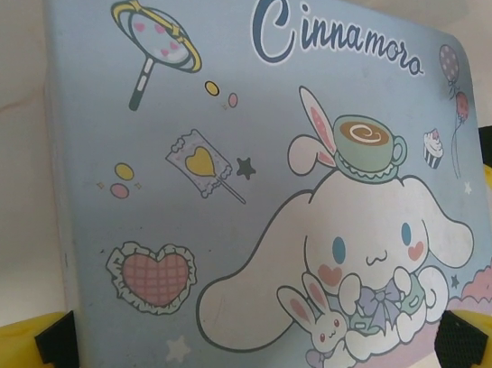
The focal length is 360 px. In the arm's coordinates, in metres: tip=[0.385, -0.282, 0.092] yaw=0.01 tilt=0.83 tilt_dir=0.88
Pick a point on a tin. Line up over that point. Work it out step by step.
Tin: at (235, 161)
Going straight down, the gripper lands at: (258, 328)
Error right in the image ≈ -0.009 m
Error up in the image ≈ 0.043 m
Image right, in the arm's axes = (cos(yaw), sin(yaw)) = (cos(0.01), sin(0.01)) = (1.000, 0.010)
Image up, in the arm's axes = (-sin(yaw), cos(yaw)) = (-0.010, 1.000)
Move = error right · image right + error up · image up = -0.009 · (1.000, 0.010) + 0.043 · (-0.010, 1.000) = (-0.009, 0.043) m
Target = tip + move = (0.385, -0.282) + (-0.009, 0.043) = (0.376, -0.239) m
Length of the move = √((-0.009)² + 0.043²) = 0.044 m
Lined up before the move (within 0.02 m)? 0.044 ≥ 0.02, so no
